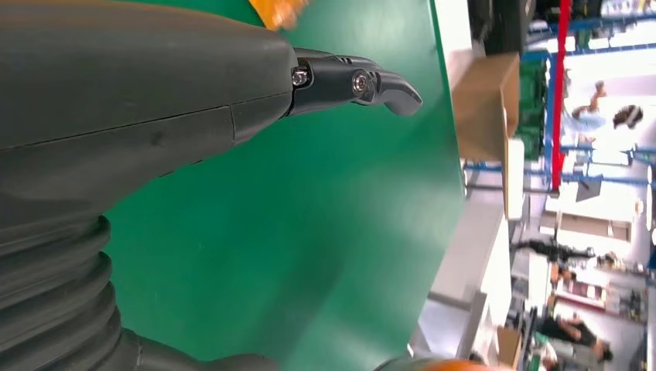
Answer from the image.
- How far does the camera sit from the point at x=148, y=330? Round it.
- 29 cm
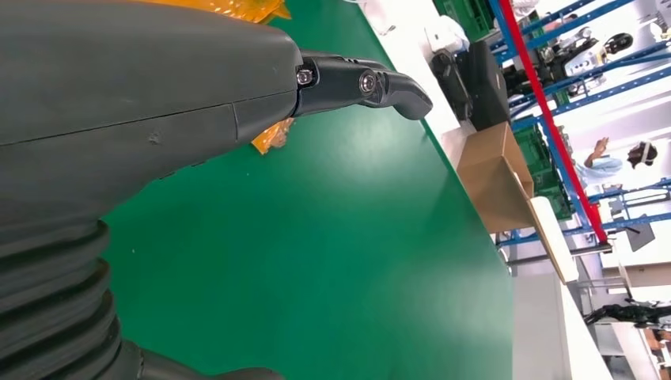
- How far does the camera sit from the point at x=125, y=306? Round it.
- 24 cm
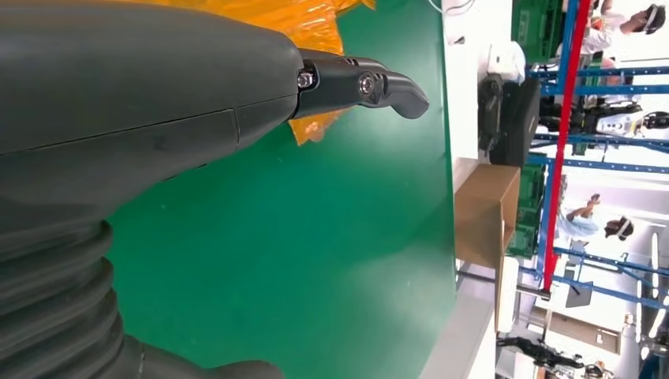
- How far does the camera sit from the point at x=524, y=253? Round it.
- 288 cm
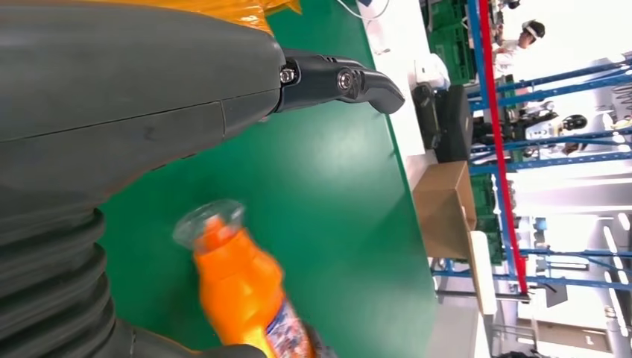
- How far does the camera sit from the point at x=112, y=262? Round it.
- 25 cm
